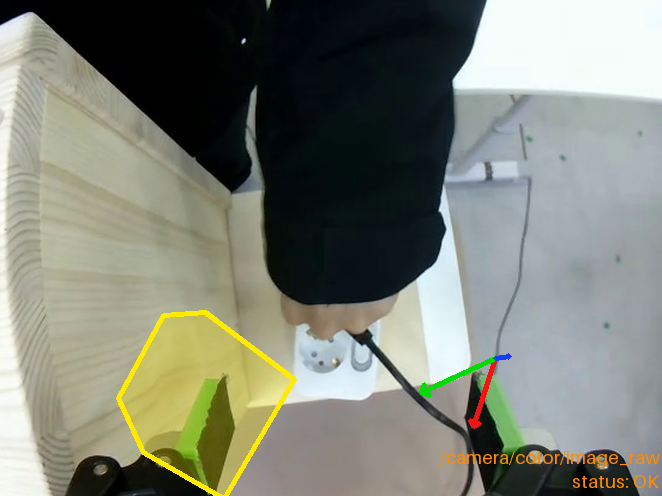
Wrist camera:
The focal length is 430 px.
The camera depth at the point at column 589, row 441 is 50.0 in.
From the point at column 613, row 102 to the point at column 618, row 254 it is 24.0 in.
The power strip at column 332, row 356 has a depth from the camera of 13.4 in.
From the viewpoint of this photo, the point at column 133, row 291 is 7.3 in away.
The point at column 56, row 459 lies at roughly 4.1 in from the camera.
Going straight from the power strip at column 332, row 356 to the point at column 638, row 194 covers 62.3 in.
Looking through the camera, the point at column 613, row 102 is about 55.1 in away.
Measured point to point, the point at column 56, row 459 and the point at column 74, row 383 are 1.1 in apart.
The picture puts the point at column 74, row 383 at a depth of 4.9 in.
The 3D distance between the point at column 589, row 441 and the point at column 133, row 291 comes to 64.6 in.
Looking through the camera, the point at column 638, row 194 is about 53.6 in away.
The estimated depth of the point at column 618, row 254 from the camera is 52.8 in.
